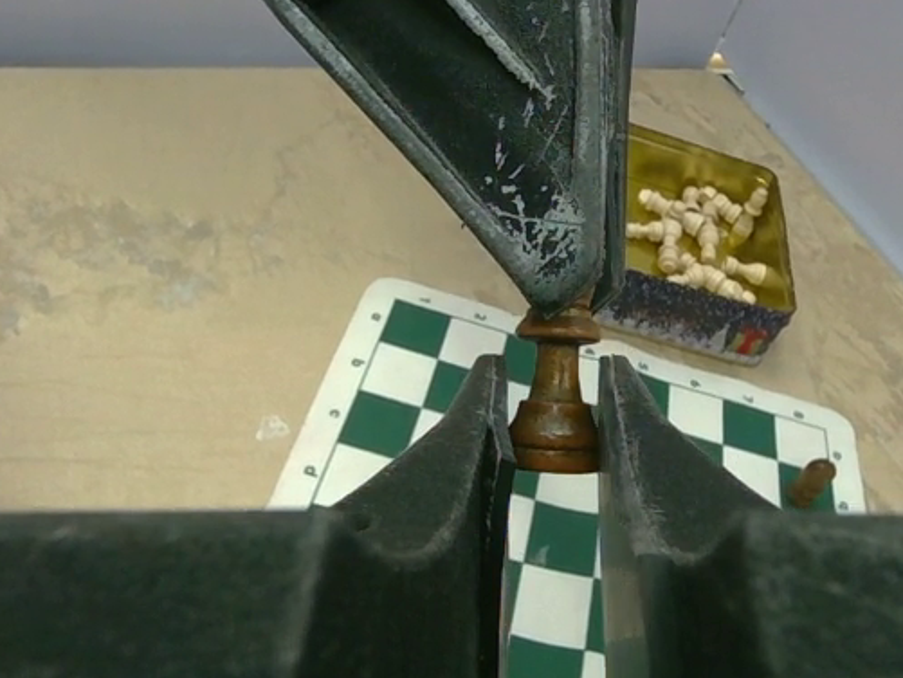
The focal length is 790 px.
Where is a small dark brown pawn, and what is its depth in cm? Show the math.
Location: (552, 430)
Edges: (553, 471), (556, 316)
Apparent size = √((556 - 553)² + (471 - 316)²) = 155 px
Real size ≈ 2.5 cm
Distance from the camera = focal length · real size / apparent size = 790 · 2.5 / 155 = 12.7 cm
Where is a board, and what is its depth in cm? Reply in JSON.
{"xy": [419, 336], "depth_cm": 48.2}
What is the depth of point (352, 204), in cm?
54.6
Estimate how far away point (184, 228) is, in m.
0.491
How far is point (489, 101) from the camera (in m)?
0.132
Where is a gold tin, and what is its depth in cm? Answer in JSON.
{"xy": [721, 327], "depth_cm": 52.1}
